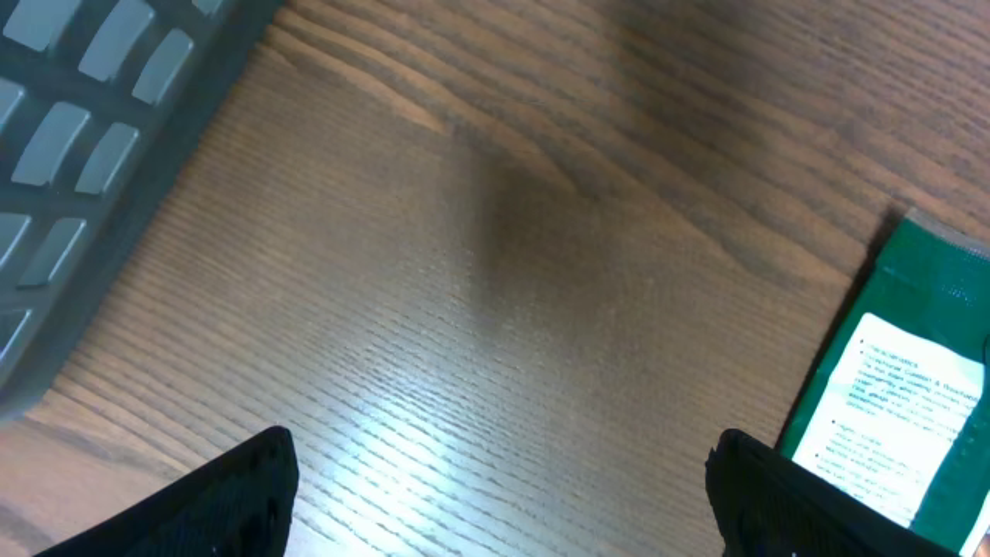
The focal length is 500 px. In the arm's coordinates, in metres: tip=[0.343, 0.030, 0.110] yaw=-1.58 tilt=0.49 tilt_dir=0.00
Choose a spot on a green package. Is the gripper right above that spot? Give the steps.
Green package: at (888, 433)
Spot straight below the gripper: (498, 369)
Offset right in the picture ~ 0.158 m
Offset up in the picture ~ -0.024 m
Picture right, in the arm's axes = (cos(yaw), sin(yaw)) = (cos(-1.58), sin(-1.58)) = (-0.009, -1.000)
Picture up, in the arm's axes = (-sin(yaw), cos(yaw)) = (1.000, -0.009)
Move = offset right * picture right + offset up * picture up = 0.158 * (-0.009, -1.000) + (-0.024) * (1.000, -0.009) = (-0.025, -0.158) m
Target = tip + move = (0.343, 0.030) + (-0.025, -0.158) = (0.318, -0.128) m
Distance to move = sqrt((-0.025)**2 + (-0.158)**2) = 0.160 m
Lined up (within 0.02 m)? 0.160 >= 0.02, so no
